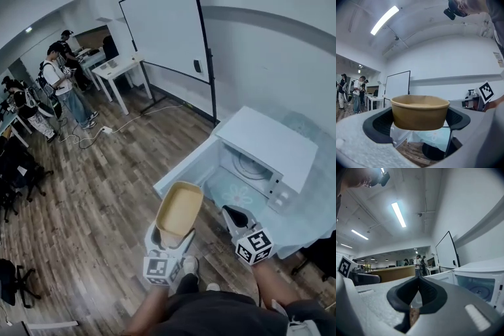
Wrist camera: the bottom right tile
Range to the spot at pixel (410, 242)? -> 331 cm.
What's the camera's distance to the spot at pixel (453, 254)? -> 103 cm.
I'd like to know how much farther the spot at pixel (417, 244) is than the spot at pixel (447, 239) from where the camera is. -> 210 cm.
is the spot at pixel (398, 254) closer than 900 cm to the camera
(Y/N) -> Y.
